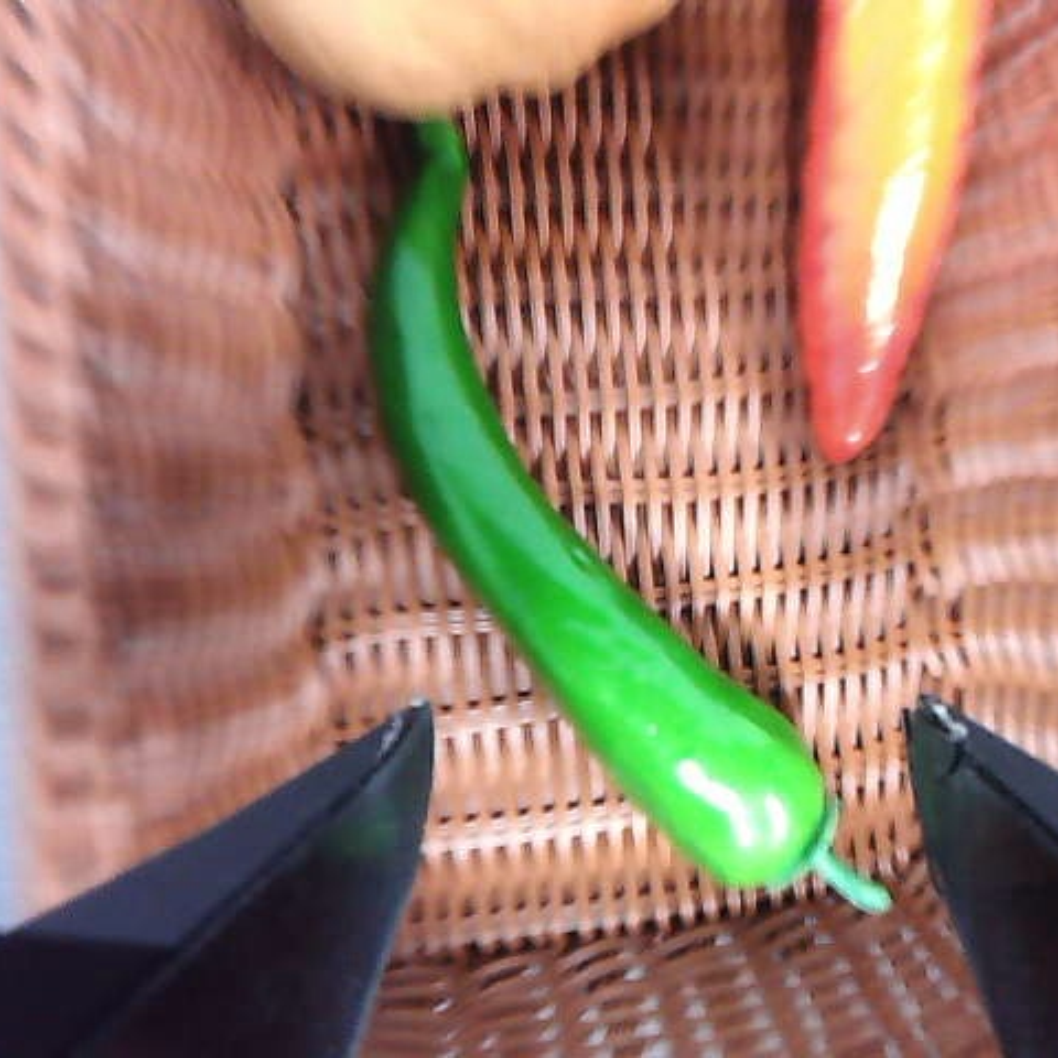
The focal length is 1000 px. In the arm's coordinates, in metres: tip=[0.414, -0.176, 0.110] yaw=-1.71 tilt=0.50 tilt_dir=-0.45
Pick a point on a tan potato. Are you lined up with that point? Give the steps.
Tan potato: pixel (437, 34)
Spot straight below the gripper: (632, 711)
Offset right in the image ≈ -0.036 m
Offset up in the image ≈ 0.122 m
Image right, in the arm's axes = (cos(yaw), sin(yaw)) = (cos(-1.71), sin(-1.71)) = (-0.139, -0.990)
Image up, in the arm's axes = (-sin(yaw), cos(yaw)) = (0.990, -0.139)
Move = offset right × image right + offset up × image up = -0.036 × (-0.139, -0.990) + 0.122 × (0.990, -0.139) = (0.126, 0.019) m
Goal = tip + move = (0.414, -0.176) + (0.126, 0.019) = (0.540, -0.157) m
Distance to move = √(0.126² + 0.019²) = 0.127 m
Lined up (within 0.02 m)? 0.127 ≥ 0.02, so no
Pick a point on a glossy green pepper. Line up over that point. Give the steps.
Glossy green pepper: pixel (547, 596)
Spot straight below the gripper: (632, 711)
Offset right in the image ≈ -0.015 m
Offset up in the image ≈ 0.020 m
Image right, in the arm's axes = (cos(yaw), sin(yaw)) = (cos(-1.71), sin(-1.71)) = (-0.139, -0.990)
Image up, in the arm's axes = (-sin(yaw), cos(yaw)) = (0.990, -0.139)
Move = offset right × image right + offset up × image up = -0.015 × (-0.139, -0.990) + 0.020 × (0.990, -0.139) = (0.022, 0.012) m
Goal = tip + move = (0.414, -0.176) + (0.022, 0.012) = (0.436, -0.164) m
Distance to move = √(0.022² + 0.012²) = 0.025 m
Lined up before moving (within 0.02 m)? 0.025 ≥ 0.02, so no
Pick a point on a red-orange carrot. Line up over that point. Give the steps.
Red-orange carrot: pixel (880, 201)
Spot straight below the gripper: (632, 711)
Offset right in the image ≈ 0.052 m
Offset up in the image ≈ 0.102 m
Image right, in the arm's axes = (cos(yaw), sin(yaw)) = (cos(-1.71), sin(-1.71)) = (-0.139, -0.990)
Image up, in the arm's axes = (-sin(yaw), cos(yaw)) = (0.990, -0.139)
Move = offset right × image right + offset up × image up = 0.052 × (-0.139, -0.990) + 0.102 × (0.990, -0.139) = (0.094, -0.066) m
Goal = tip + move = (0.414, -0.176) + (0.094, -0.066) = (0.508, -0.242) m
Distance to move = √(0.094² + (-0.066)²) = 0.115 m
Lined up before moving (within 0.02 m)? 0.115 ≥ 0.02, so no
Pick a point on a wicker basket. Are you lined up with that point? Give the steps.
Wicker basket: pixel (1012, 552)
Spot straight below the gripper: (632, 711)
Offset right in the image ≈ 0.086 m
Offset up in the image ≈ 0.031 m
Image right, in the arm's axes = (cos(yaw), sin(yaw)) = (cos(-1.71), sin(-1.71)) = (-0.139, -0.990)
Image up, in the arm's axes = (-sin(yaw), cos(yaw)) = (0.990, -0.139)
Move = offset right × image right + offset up × image up = 0.086 × (-0.139, -0.990) + 0.031 × (0.990, -0.139) = (0.019, -0.089) m
Goal = tip + move = (0.414, -0.176) + (0.019, -0.089) = (0.433, -0.265) m
Distance to move = √(0.019² + (-0.089)²) = 0.091 m
Lined up (within 0.02 m)? 0.091 ≥ 0.02, so no
